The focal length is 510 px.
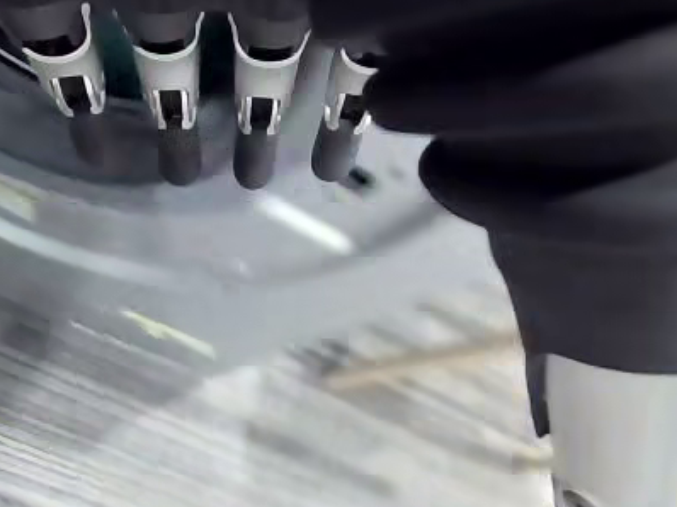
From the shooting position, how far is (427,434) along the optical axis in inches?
27.73

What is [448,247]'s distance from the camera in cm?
23.2

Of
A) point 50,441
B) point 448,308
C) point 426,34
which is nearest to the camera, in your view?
point 426,34

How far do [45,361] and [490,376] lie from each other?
0.60 meters

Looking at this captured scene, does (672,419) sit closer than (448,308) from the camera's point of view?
Yes

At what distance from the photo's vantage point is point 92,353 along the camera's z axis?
0.54m

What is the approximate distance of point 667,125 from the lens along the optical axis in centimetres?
5.5

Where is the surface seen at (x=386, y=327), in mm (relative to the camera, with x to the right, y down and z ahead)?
(65, 103, 727)

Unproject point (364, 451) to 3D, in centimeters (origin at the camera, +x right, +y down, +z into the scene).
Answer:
(3.0, 24.7, 65.1)

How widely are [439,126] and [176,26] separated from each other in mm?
60

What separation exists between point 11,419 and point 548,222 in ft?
1.87

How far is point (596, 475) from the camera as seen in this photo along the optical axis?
3.81 inches

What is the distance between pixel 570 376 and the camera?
0.09 meters

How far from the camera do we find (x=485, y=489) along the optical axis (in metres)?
0.72

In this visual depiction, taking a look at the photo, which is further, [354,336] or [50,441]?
[354,336]

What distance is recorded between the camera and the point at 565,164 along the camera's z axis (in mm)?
64

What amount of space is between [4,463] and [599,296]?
0.57 meters

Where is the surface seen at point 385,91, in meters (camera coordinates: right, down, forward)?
(0.006, -0.022, 0.070)

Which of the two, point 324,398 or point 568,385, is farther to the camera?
point 324,398

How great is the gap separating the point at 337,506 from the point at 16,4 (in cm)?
63.6

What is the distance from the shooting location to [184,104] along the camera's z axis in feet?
0.45

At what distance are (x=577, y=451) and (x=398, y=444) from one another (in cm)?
61.8

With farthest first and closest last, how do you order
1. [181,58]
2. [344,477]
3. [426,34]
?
[344,477] > [181,58] > [426,34]
